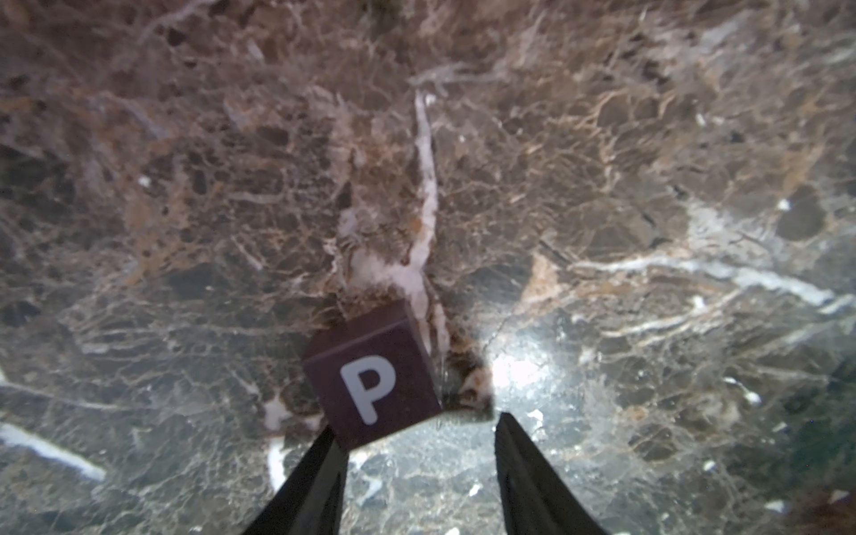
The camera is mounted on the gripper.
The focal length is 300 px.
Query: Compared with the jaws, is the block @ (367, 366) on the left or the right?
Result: The block @ (367, 366)? left.
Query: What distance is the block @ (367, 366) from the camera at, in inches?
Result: Around 3.0 in.
